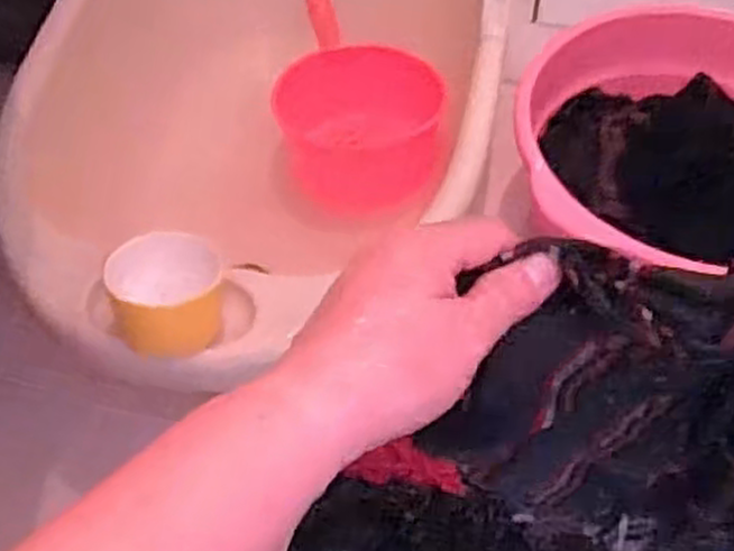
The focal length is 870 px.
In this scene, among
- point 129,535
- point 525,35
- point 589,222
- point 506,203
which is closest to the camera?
point 129,535

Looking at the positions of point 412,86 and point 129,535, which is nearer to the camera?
point 129,535

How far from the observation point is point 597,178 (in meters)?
1.00

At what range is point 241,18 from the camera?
1137mm

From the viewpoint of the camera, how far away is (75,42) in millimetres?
928

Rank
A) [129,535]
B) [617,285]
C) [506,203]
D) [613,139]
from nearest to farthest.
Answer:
[129,535]
[617,285]
[613,139]
[506,203]

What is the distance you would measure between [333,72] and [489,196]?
25.3 centimetres

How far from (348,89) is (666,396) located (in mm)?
697

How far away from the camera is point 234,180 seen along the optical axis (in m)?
1.18

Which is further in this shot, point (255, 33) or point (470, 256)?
point (255, 33)

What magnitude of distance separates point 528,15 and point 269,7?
1.291 feet

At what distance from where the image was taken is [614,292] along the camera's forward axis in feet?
1.12

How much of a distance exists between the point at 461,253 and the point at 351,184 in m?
0.73

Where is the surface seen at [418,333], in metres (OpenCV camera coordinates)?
(0.019, 0.022, 0.322)

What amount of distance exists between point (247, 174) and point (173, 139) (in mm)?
110

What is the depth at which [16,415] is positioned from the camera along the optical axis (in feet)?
3.12

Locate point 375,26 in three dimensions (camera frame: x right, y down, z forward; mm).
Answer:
(11, -331, 1168)

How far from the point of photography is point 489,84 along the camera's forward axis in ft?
2.88

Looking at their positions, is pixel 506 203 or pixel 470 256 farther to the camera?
pixel 506 203

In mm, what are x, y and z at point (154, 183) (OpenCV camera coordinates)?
(-274, -119, 1126)

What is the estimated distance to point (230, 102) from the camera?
3.815 ft

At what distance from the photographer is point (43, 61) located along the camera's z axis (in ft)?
2.89

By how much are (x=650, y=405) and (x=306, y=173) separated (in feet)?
2.36
